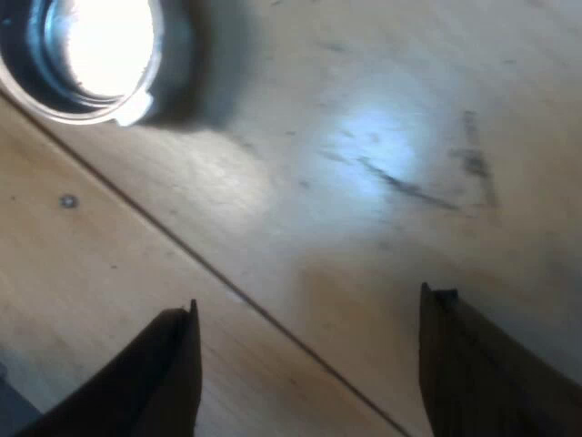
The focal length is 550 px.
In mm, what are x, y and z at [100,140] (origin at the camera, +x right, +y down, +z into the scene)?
(-80, -35, 225)

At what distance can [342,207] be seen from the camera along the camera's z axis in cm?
20.5

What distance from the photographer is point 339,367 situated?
211 mm

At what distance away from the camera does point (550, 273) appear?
0.627 feet

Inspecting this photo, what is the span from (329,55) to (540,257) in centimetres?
10.2

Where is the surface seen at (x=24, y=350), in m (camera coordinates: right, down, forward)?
(-0.118, 0.053, 0.242)

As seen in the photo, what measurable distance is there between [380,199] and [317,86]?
4.7 cm

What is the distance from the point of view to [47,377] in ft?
0.788

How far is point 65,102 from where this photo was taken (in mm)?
194

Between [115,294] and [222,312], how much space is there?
1.84 inches

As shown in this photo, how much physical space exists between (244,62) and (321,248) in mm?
76

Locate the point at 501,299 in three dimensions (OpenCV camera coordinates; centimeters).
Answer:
(7.1, 2.5, 19.5)

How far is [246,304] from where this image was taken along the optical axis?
21.7cm

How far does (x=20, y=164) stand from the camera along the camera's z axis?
0.233 m

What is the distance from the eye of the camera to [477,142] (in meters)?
0.193

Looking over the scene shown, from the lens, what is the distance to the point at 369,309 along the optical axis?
0.677 ft

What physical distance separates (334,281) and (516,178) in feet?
0.241
